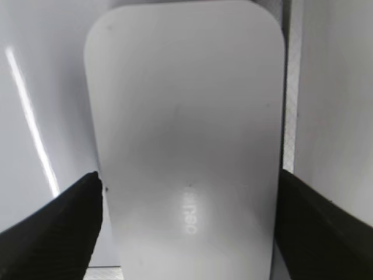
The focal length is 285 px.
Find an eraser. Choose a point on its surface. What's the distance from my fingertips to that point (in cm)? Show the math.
Where the fingertips would meet: at (185, 189), depth ≈ 12.1 cm
Eraser: at (186, 116), depth ≈ 9.1 cm
Ahead = object depth - fingertip depth = 9.1 - 12.1 = -3.0 cm
Right of the fingertips ≈ 0.1 cm
Down from the fingertips ≈ -2.9 cm
Total distance = √(ahead² + right² + down²) = √((-3.0)² + 0.1² + (-2.9)²) = 4.2 cm
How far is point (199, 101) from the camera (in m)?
0.090
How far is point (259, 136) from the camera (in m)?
0.093
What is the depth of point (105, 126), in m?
0.094
